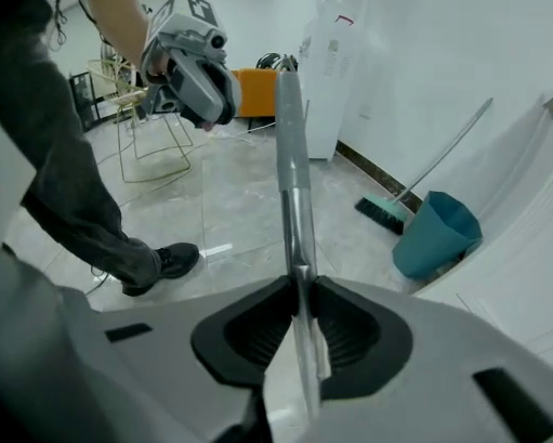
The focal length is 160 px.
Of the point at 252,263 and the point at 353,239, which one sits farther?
the point at 353,239

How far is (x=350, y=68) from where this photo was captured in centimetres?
61.9

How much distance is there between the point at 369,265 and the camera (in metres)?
0.562

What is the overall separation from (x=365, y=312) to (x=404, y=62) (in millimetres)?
1107

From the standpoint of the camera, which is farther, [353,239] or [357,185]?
[357,185]

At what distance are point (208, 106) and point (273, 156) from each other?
1.040 m

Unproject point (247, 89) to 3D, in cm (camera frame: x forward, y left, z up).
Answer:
(111.0, 28.2, 107.6)

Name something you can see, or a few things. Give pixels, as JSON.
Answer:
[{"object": "handle", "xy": [288, 151]}]

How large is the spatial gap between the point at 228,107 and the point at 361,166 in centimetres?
113.2

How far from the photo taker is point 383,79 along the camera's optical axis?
1.976ft

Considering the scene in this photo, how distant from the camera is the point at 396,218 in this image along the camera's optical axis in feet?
2.045

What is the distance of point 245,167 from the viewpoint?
994 millimetres

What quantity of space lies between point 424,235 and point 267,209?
620 mm

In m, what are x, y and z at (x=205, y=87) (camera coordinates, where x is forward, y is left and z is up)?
(0.121, 0.073, 0.122)

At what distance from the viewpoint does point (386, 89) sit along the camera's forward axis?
615 millimetres

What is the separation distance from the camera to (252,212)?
740 mm

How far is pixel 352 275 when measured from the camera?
21.27 inches

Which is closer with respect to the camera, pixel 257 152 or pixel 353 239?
pixel 353 239
